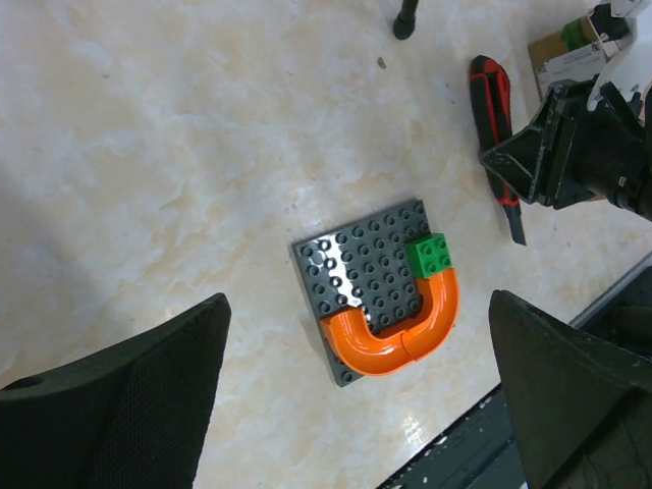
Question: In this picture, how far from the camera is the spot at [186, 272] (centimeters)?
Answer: 32.9 cm.

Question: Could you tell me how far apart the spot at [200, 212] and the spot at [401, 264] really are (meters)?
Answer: 0.174 m.

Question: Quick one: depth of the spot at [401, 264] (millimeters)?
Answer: 388 mm.

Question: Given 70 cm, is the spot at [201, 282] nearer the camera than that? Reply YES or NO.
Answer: YES.

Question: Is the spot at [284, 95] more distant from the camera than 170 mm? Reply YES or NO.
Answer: YES.

